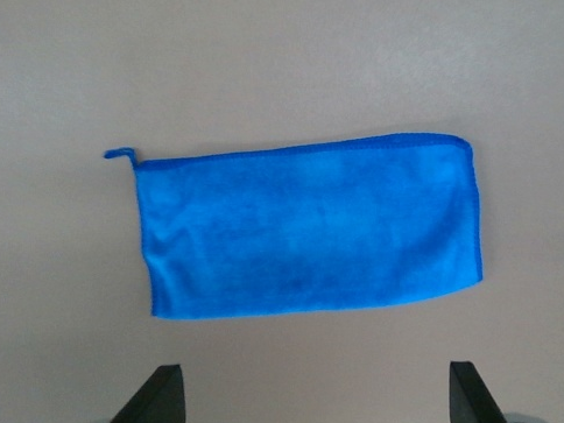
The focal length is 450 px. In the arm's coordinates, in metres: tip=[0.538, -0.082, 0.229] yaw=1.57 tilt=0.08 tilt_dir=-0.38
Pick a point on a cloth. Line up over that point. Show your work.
Cloth: pixel (360, 223)
Where the gripper would land: (339, 227)
Offset right in the image ≈ 0.018 m
Offset up in the image ≈ 0.003 m
Image right, in the arm's axes = (cos(yaw), sin(yaw)) = (cos(1.57), sin(1.57)) = (0.001, 1.000)
Image up, in the arm's axes = (-sin(yaw), cos(yaw)) = (-1.000, 0.001)
Move = offset right * image right + offset up * image up = 0.018 * (0.001, 1.000) + 0.003 * (-1.000, 0.001) = (-0.003, 0.018) m
Goal = tip + move = (0.538, -0.082) + (-0.003, 0.018) = (0.535, -0.064) m
Length of the move = sqrt((-0.003)^2 + 0.018^2) = 0.018 m
Lined up already (within 0.02 m)? 0.018 < 0.02, so yes
